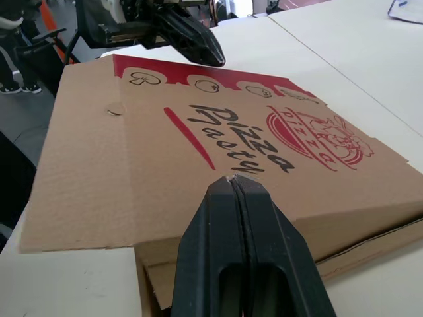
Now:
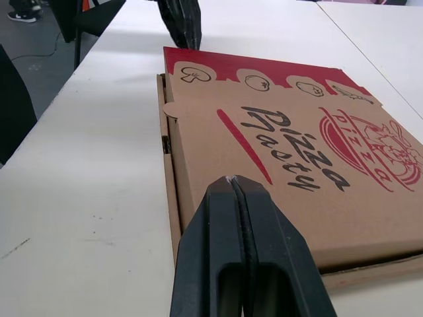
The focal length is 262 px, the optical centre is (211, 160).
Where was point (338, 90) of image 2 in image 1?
[286, 93]
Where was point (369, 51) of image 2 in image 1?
[321, 48]
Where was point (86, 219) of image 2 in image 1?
[84, 263]
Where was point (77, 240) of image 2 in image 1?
[78, 284]
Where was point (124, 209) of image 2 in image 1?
[115, 247]
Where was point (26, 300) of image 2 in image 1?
out of view
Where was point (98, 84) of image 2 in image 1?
hidden
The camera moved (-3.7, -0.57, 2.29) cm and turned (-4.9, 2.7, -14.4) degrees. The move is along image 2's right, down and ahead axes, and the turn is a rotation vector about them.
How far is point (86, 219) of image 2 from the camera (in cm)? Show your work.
Same point in image 1: (84, 263)
Lens distortion: small
Without the rotation = (84, 263) rotated by (4.9, -2.7, 14.4) degrees = (53, 205)
Disparity in x = 53 - 86 = -33 px
Pixels from centre = 53 - 211 = -158 px
Depth = (focal length * move right - pixels from centre * move ahead) / disparity = (262 * (-3.7) - (-158) * 2.29) / (-33) = (-969.4 - (-361.82)) / (-33) = -607.58 / (-33) = 18.4 cm
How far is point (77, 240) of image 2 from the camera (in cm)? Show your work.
Same point in image 1: (78, 284)
Lens distortion: small
Without the rotation = (78, 284) rotated by (4.9, -2.7, 14.4) degrees = (42, 223)
Disparity in x = 42 - 77 = -35 px
Pixels from centre = 42 - 211 = -169 px
Depth = (focal length * move right - pixels from centre * move ahead) / disparity = (262 * (-3.7) - (-169) * 2.29) / (-35) = (-969.4 - (-387.01)) / (-35) = -582.39 / (-35) = 16.6 cm
